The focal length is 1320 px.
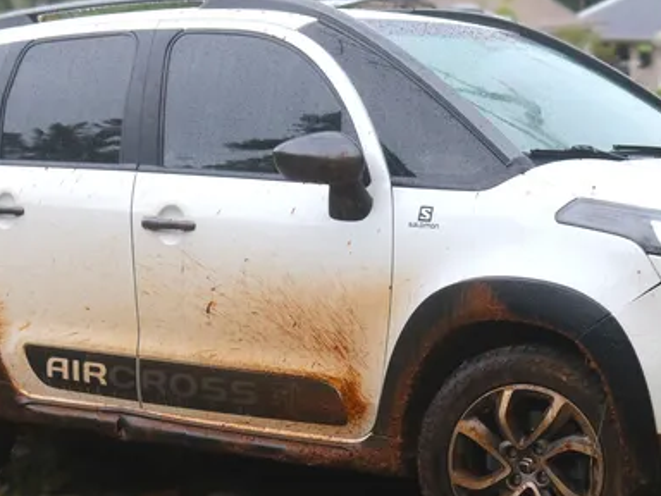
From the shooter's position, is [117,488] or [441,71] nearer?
[441,71]

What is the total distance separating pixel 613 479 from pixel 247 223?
5.19ft

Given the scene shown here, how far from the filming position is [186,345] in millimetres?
4931

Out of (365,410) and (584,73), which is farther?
(584,73)

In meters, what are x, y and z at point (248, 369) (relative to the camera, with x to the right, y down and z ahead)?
(-0.29, 0.44, 4.78)

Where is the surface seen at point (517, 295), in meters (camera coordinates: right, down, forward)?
(0.58, 0.15, 4.11)

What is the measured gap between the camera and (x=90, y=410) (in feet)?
17.3

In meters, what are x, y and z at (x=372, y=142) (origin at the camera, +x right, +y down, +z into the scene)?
(0.15, -0.36, 4.56)

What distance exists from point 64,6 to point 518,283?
2690 millimetres

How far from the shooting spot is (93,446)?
6569 millimetres

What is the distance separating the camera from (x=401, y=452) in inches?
177

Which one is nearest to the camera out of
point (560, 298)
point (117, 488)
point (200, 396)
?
point (560, 298)

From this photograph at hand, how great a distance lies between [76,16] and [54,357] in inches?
59.1

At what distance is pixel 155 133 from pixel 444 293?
1.49 metres

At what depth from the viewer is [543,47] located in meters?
5.45

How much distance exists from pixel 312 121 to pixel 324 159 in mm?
495

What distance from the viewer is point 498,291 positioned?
4155 millimetres

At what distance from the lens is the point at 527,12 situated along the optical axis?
1283cm

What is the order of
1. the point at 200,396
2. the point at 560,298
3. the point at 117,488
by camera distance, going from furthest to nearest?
the point at 117,488 > the point at 200,396 > the point at 560,298

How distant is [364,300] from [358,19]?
1.10 m

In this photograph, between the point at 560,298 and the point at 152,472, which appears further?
the point at 152,472

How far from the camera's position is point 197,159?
502 cm

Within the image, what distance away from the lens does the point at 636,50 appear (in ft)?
43.5
